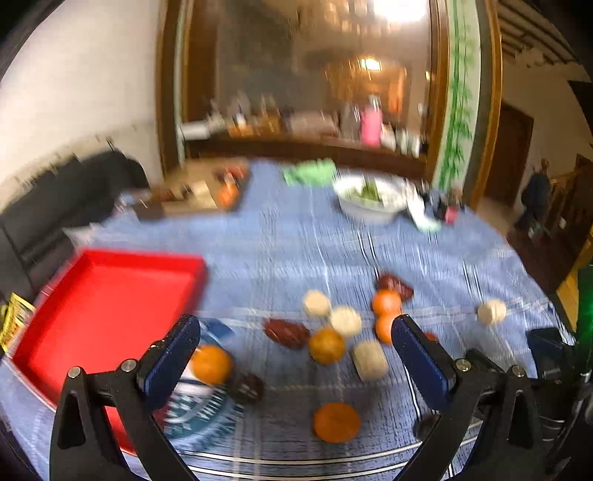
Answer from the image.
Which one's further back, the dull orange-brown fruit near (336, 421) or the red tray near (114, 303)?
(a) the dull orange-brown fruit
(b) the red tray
b
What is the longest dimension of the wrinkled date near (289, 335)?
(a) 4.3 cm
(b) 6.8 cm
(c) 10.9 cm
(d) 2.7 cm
a
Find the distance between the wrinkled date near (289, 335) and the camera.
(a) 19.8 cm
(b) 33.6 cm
a
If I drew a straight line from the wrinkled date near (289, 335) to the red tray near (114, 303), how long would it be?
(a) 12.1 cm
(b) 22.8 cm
b
